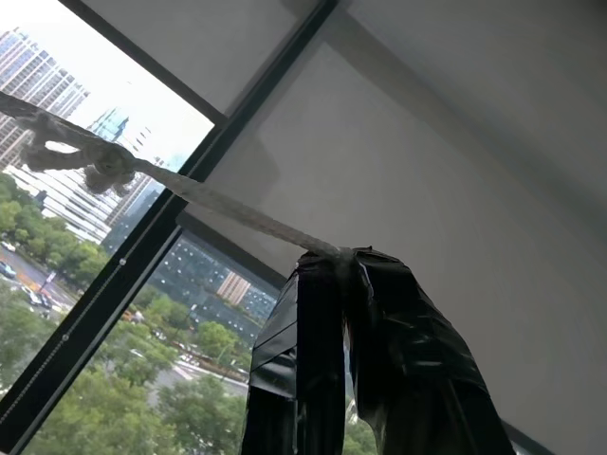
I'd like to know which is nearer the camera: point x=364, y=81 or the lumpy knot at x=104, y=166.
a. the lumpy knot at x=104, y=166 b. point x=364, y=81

a

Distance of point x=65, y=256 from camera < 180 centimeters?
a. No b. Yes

b

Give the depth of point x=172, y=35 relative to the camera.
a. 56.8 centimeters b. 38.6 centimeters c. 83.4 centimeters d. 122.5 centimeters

c

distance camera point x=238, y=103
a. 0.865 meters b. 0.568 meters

a

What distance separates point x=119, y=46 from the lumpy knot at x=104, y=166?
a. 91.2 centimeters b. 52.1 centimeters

a

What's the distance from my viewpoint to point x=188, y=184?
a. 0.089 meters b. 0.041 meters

a

